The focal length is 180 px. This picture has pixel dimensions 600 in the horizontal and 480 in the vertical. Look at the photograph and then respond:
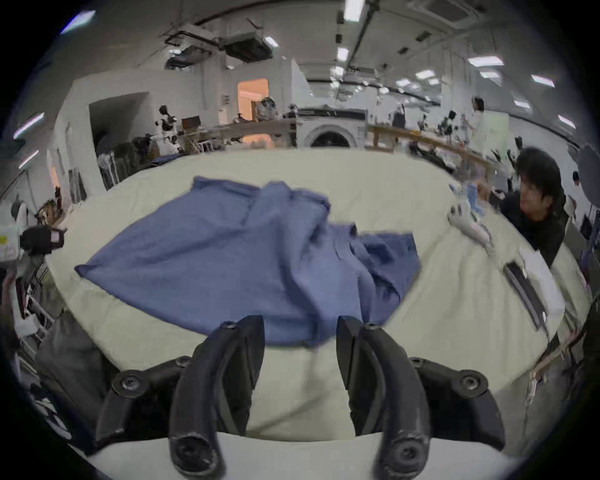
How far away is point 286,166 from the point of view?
670mm

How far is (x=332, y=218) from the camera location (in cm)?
36.0

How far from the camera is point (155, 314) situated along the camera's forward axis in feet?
0.60

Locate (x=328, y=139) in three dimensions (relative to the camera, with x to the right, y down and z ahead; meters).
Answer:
(0.247, -0.867, 1.361)

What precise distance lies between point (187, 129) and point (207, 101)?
1453 mm

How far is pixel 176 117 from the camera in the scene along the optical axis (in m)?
3.60

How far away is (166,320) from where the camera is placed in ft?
0.60

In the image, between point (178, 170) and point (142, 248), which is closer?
point (142, 248)

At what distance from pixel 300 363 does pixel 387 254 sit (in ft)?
0.64

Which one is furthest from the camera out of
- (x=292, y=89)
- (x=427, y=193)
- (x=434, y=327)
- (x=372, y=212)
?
(x=292, y=89)

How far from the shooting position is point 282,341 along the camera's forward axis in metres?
0.17

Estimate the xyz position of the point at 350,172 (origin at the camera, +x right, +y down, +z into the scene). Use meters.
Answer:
(0.191, -0.252, 0.620)

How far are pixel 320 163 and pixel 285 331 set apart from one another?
27.83 inches

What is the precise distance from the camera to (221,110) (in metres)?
4.60

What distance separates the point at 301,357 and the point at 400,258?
0.664 ft

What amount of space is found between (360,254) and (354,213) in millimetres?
149

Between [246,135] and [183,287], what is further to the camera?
[246,135]

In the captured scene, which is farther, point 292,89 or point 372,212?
point 292,89

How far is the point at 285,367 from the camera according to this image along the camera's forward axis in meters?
0.15

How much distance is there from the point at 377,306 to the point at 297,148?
5.020ft

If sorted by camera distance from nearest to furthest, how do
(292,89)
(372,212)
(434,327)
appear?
(434,327) → (372,212) → (292,89)

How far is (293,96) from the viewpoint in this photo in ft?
15.65

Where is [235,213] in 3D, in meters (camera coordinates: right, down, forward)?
(-0.135, -0.056, 0.354)
